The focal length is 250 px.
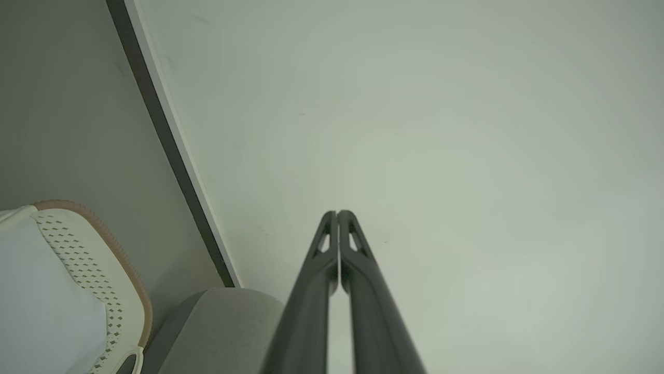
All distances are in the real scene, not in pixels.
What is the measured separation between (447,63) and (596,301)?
1093 millimetres

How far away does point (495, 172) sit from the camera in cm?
66.2

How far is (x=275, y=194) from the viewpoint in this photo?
738 mm

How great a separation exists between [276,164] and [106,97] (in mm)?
386

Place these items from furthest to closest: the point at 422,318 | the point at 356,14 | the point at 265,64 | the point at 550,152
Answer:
the point at 422,318
the point at 550,152
the point at 265,64
the point at 356,14

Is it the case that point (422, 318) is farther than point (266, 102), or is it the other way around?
point (422, 318)

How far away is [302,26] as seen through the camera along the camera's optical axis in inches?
20.09

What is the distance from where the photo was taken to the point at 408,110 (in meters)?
0.590

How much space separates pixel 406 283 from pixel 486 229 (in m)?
0.332

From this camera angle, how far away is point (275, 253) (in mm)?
871

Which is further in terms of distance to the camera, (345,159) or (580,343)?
(580,343)

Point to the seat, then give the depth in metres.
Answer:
(223, 333), 0.575 metres

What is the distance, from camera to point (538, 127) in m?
0.590

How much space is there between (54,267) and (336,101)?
593mm

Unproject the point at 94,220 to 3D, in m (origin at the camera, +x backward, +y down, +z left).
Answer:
(-0.341, 0.032, 0.334)

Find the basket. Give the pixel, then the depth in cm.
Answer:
(104, 270), 39.4 cm

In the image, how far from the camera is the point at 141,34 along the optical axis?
0.520m

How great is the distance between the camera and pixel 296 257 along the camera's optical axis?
875 mm

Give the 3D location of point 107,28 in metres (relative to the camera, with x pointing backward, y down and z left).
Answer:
(-0.501, -0.356, 0.473)
